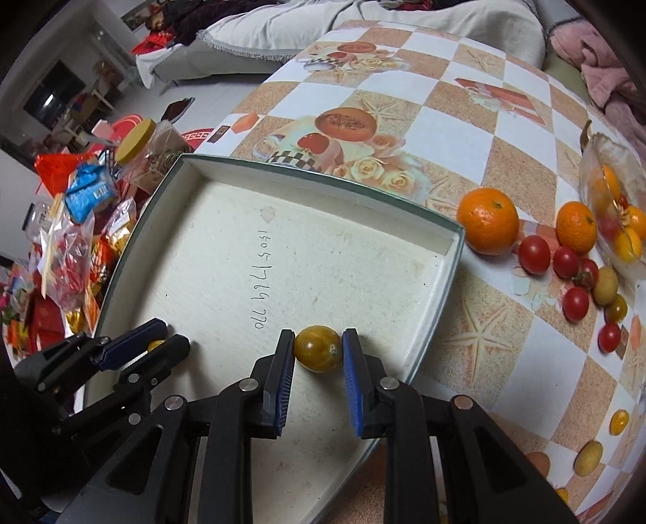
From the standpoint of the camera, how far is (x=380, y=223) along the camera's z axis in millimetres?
136

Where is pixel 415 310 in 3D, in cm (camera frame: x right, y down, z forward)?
(5.3, 1.9, 12.6)

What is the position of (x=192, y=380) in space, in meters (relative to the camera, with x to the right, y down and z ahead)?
(-0.085, 0.072, 0.144)

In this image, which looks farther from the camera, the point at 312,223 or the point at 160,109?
the point at 160,109

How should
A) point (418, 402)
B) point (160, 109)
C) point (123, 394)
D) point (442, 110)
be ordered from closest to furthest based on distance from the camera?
point (418, 402), point (123, 394), point (442, 110), point (160, 109)

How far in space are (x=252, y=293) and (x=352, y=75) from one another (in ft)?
0.779

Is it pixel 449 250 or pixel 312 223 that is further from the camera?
pixel 312 223

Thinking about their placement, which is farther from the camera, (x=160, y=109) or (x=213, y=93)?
(x=160, y=109)

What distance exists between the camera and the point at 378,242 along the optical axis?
14.1 centimetres

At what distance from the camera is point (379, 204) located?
0.399 feet

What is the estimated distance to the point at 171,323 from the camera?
160 mm

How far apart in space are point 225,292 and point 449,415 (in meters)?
0.142

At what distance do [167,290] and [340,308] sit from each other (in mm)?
135

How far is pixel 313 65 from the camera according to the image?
0.718 ft

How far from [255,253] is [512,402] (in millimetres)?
187

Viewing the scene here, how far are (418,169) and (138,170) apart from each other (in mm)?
473

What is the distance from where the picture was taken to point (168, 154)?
0.377m

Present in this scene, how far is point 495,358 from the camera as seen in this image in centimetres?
10.8

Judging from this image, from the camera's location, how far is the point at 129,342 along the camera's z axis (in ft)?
0.412

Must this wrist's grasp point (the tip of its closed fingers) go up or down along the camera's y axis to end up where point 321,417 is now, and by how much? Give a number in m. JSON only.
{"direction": "down", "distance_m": 0.042}

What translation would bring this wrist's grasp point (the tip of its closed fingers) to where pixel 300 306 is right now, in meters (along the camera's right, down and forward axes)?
(-0.011, -0.019, 0.011)

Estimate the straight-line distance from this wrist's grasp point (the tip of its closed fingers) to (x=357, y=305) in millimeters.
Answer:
29

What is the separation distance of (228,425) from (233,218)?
146mm

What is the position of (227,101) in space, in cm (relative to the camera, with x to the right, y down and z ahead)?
(-54.7, -106.3, 117.1)

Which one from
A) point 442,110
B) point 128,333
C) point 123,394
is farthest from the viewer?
point 442,110

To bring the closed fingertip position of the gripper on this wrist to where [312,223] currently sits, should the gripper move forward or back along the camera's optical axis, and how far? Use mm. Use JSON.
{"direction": "forward", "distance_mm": 24}

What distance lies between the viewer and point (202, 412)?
0.211ft
